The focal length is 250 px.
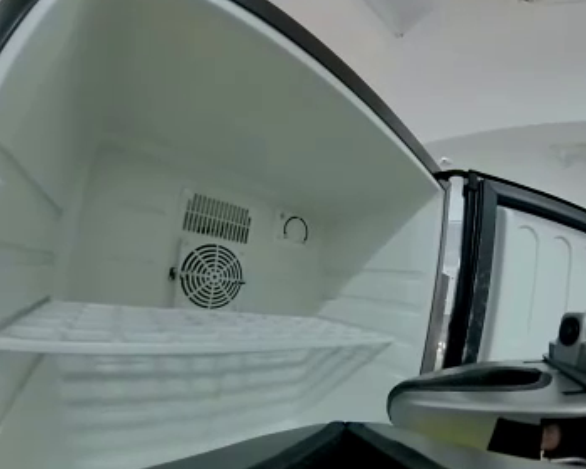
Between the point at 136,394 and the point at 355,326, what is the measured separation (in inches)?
11.97

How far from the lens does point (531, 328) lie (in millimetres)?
203

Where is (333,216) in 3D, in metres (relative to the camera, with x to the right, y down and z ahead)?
(0.065, -0.031, 0.416)

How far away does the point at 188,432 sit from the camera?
0.277 metres

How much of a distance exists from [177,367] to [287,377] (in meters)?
0.185

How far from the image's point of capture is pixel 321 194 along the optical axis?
366 millimetres

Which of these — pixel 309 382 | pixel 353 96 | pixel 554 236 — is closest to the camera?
pixel 353 96

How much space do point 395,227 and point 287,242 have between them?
0.168 m

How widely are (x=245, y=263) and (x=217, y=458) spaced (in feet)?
1.000

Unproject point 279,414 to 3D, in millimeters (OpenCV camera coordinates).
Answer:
(-34, 299, 361)

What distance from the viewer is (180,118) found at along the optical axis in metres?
0.245

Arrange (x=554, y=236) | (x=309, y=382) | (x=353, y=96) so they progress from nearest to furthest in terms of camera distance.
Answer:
(x=353, y=96), (x=554, y=236), (x=309, y=382)

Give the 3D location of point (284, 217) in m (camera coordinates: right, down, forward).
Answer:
(-0.013, -0.026, 0.407)

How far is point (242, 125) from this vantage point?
249 millimetres

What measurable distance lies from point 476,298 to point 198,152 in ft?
1.182

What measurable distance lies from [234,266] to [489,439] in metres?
0.332

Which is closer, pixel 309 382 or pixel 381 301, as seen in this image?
pixel 381 301

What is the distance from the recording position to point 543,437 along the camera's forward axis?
51 mm

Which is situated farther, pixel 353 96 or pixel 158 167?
pixel 158 167

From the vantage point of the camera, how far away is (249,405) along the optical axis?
337 mm

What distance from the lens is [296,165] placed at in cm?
30.9

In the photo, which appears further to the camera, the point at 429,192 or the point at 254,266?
the point at 254,266

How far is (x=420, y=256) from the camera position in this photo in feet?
0.941
